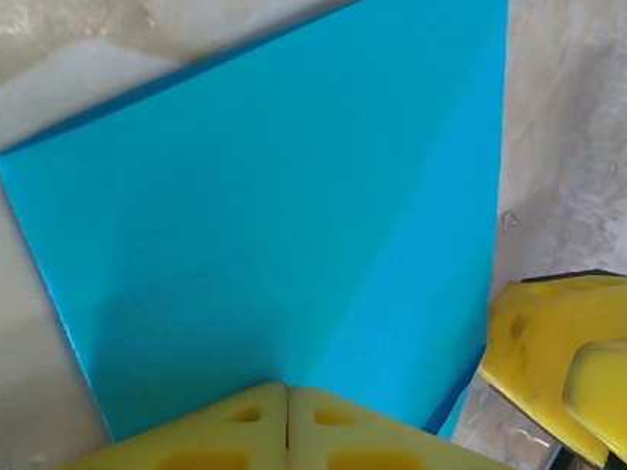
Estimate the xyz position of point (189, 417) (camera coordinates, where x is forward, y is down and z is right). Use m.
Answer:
(0.080, 0.024, -0.017)

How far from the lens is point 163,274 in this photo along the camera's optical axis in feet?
0.231

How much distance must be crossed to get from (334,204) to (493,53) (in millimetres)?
56

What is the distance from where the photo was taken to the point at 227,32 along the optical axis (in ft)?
0.227

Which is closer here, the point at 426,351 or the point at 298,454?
the point at 298,454

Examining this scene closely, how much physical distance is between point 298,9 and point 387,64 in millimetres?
22

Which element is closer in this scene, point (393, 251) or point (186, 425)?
point (186, 425)

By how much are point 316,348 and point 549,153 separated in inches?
5.21

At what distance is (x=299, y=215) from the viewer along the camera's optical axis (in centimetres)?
8.8

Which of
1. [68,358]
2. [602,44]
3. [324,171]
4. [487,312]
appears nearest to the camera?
[68,358]

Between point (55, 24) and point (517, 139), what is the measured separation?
142 mm

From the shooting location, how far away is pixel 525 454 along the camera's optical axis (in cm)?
32.4

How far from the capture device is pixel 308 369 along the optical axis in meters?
0.103

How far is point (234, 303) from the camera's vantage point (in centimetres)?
8.2

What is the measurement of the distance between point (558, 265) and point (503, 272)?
8.0cm

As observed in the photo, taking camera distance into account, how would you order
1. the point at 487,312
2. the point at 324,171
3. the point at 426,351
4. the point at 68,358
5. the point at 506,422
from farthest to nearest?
the point at 506,422 → the point at 487,312 → the point at 426,351 → the point at 324,171 → the point at 68,358

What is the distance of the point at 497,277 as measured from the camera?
0.191 m

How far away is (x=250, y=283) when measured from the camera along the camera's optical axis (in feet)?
0.274

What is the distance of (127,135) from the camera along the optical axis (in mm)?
61

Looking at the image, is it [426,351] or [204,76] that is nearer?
[204,76]

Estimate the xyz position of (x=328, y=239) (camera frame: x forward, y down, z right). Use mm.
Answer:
(96, 1, 2)

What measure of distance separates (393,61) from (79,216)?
0.058 metres

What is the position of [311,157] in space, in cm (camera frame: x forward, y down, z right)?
(8.6, -1.1, 0.0)
